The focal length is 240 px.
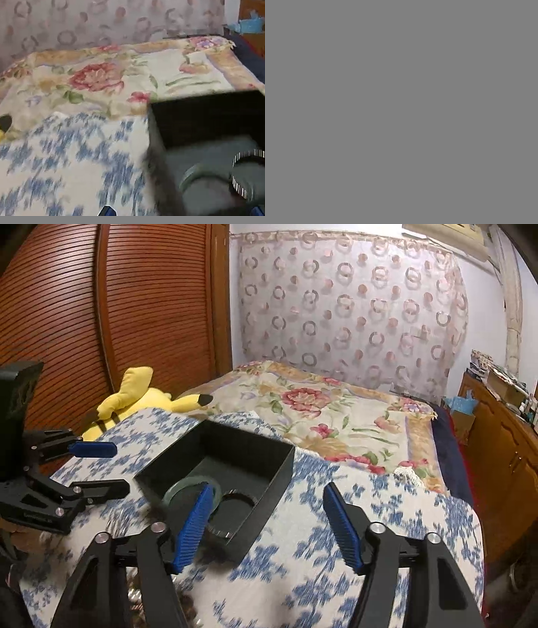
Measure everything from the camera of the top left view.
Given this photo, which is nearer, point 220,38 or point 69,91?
point 69,91

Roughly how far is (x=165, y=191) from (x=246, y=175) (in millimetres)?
84

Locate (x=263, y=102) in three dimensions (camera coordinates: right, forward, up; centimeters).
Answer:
(14.0, 22.6, 0.9)

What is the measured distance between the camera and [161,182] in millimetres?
217

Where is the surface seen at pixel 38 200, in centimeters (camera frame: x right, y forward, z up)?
(-10.1, 21.6, -8.8)

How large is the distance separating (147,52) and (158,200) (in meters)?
1.130

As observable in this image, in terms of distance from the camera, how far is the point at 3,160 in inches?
10.67

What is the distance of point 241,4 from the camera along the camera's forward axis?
1.939 metres

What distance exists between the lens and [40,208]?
0.683 feet

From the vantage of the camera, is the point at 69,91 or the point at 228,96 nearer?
the point at 228,96

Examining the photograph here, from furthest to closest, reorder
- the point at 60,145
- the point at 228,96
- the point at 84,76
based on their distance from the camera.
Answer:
1. the point at 84,76
2. the point at 60,145
3. the point at 228,96

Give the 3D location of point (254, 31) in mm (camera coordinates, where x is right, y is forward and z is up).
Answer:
(930, 1649, 657)

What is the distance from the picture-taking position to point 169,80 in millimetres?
989

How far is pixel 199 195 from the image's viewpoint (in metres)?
0.198

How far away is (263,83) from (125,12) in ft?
4.517

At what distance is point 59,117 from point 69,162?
0.525 metres

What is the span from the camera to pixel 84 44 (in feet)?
6.575

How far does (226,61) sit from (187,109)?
987mm

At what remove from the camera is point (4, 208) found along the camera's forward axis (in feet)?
0.693

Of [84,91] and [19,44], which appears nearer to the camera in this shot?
[84,91]

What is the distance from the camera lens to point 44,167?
0.831 ft

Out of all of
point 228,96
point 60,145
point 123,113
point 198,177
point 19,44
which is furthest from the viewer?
point 19,44

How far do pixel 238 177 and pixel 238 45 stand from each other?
1.257 meters
